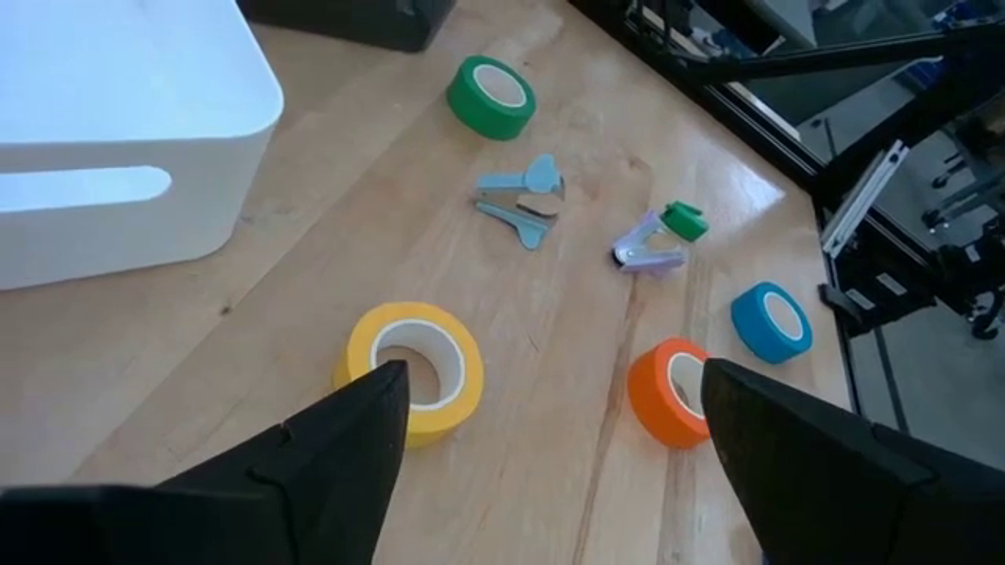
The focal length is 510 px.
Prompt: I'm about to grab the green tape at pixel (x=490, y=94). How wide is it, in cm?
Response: About 5.8 centimeters

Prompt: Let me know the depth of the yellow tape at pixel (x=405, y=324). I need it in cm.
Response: About 22.5 centimeters

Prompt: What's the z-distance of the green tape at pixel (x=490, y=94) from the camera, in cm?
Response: About 35.8 centimeters

